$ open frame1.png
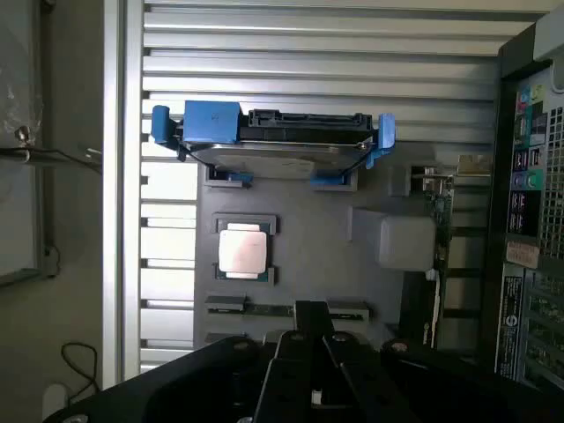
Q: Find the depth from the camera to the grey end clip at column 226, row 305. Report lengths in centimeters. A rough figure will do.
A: Approx. 30 centimetres
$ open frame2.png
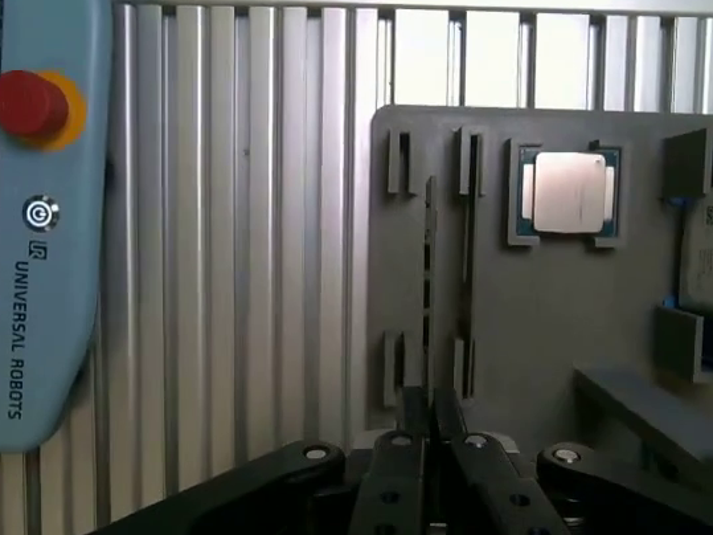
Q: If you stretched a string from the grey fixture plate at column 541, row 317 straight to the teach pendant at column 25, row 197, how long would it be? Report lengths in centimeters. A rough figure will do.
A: Approx. 27 centimetres
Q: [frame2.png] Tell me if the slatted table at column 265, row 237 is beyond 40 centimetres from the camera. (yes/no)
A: No
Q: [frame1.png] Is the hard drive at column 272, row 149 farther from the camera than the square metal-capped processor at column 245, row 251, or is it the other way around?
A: The square metal-capped processor
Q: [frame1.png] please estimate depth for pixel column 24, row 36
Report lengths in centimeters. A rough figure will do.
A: Approx. 110 centimetres
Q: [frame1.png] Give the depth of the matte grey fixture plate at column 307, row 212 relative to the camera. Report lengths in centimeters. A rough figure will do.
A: Approx. 32 centimetres
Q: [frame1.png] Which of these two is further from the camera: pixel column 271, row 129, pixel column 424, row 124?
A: Pixel column 424, row 124
